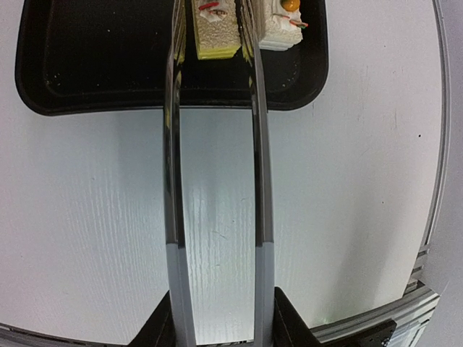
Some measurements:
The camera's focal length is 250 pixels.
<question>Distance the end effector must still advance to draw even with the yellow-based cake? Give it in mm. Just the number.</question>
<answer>106</answer>
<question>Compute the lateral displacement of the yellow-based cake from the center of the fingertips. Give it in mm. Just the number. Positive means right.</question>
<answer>-5</answer>
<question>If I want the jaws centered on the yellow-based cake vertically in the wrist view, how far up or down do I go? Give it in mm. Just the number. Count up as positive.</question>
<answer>108</answer>
